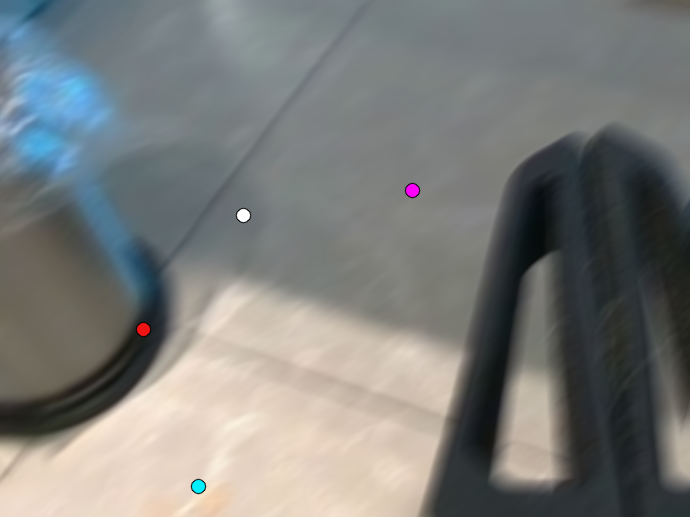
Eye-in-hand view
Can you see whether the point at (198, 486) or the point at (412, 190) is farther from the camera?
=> the point at (412, 190)
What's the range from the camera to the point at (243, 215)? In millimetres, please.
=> 1045 millimeters
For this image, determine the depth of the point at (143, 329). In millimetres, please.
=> 954 millimeters
